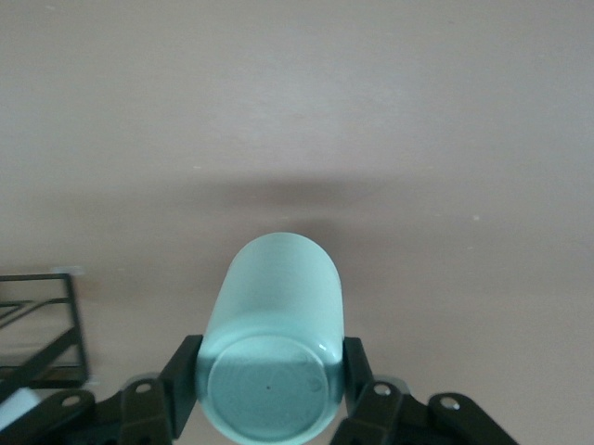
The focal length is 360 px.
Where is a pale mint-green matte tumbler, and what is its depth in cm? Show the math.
Pixel: (269, 375)
Endpoints: (203, 338), (342, 338)
Size in pixels = 342 - 203 = 139 px
True size ≈ 5.3 cm
Distance = focal length * true size / size in pixels = 360 * 5.3 / 139 = 13.7 cm
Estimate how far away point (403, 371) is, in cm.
40.6
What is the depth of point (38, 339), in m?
0.395
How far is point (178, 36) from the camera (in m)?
0.332
